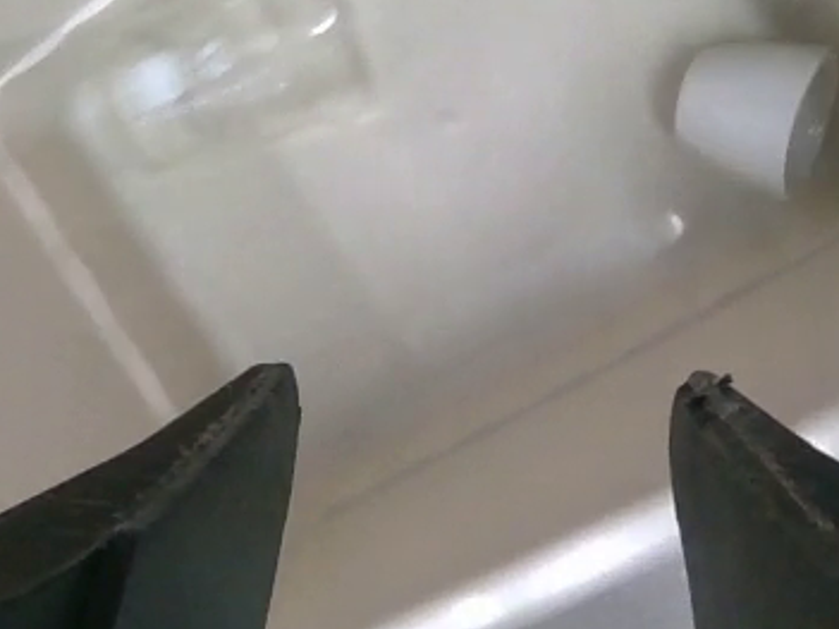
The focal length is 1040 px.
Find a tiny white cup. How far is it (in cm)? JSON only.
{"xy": [758, 87], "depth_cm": 28.9}
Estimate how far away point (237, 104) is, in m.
0.36
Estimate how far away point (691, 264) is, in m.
0.34
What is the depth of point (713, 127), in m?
0.30
